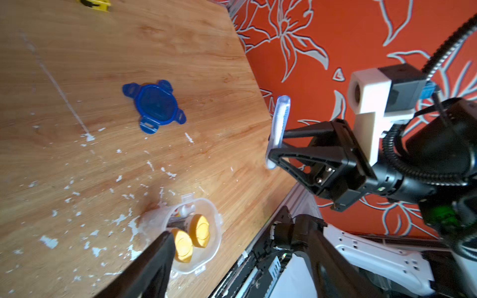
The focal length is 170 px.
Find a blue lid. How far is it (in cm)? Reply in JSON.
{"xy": [159, 111], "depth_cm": 35.7}
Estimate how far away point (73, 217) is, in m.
0.237
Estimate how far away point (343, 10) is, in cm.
50.6
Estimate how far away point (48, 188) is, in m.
0.228
